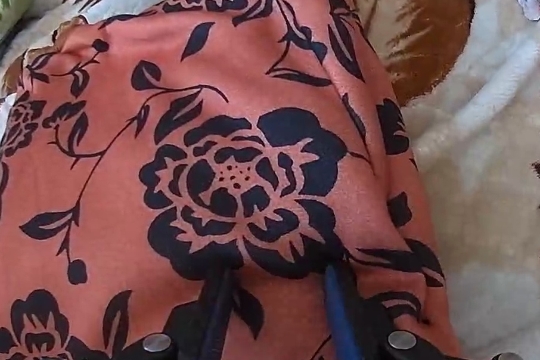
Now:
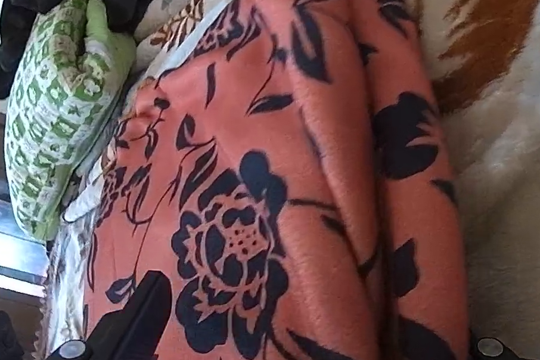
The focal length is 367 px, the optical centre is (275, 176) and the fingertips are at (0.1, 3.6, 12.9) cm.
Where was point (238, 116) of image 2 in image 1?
[254, 74]
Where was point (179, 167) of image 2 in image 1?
[143, 106]
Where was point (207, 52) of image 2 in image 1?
[190, 11]
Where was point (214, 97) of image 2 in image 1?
[201, 52]
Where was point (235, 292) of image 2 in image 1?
[235, 223]
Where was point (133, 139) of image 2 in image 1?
[54, 75]
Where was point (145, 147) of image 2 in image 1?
[71, 85]
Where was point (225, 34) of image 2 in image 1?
[218, 2]
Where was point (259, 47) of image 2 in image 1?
[270, 25]
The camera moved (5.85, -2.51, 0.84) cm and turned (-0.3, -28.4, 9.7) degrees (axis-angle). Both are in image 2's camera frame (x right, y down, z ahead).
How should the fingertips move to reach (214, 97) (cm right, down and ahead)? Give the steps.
Match in image 1: (201, 52)
Lens distortion: small
Without the rotation = (201, 52) rotated by (0.3, 28.4, -9.7) degrees = (365, 47)
Parallax in x = 365 - 214 = 151 px
Pixels from centre = 365 - 275 = 90 px
Depth = (focal length · move right - pixels from centre · move ahead) / parallax = (367 · 5.85 - 90 · 0.84) / 151 = (2146.95 - 75.6) / 151 = 2071.35 / 151 = 13.7 cm
Right of the camera = (x - centre x) · depth / focal length = (214 - 275) · 13.7 / 367 = -2.3 cm
Down from the camera = (y - centre y) · depth / focal length = (97 - 176) · 13.7 / 367 = -2.9 cm
Offset = (right, down, depth) - fingertips = (-2.3, -2.9, 13.7) - (0.1, 3.6, 12.9) = (-2.4, -6.5, 0.8) cm
Is that point where the fingertips would close? no
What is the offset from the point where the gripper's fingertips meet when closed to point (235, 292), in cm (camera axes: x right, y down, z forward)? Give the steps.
Match in image 1: (235, 223)
Lens distortion: small
Without the rotation = (235, 223) rotated by (0.3, 28.4, -9.7) degrees = (433, 215)
Parallax in x = 433 - 235 = 198 px
Pixels from centre = 433 - 275 = 158 px
Depth = (focal length · move right - pixels from centre · move ahead) / parallax = (367 · 5.85 - 158 · 0.84) / 198 = (2146.95 - 132.72) / 198 = 2014.23 / 198 = 10.2 cm
Right of the camera = (x - centre x) · depth / focal length = (235 - 275) · 10.2 / 367 = -1.1 cm
Down from the camera = (y - centre y) · depth / focal length = (292 - 176) · 10.2 / 367 = 3.2 cm
Offset = (right, down, depth) - fingertips = (-1.1, 3.2, 10.2) - (0.1, 3.6, 12.9) = (-1.2, -0.4, -2.7) cm
Is that point where the fingertips would close? maybe
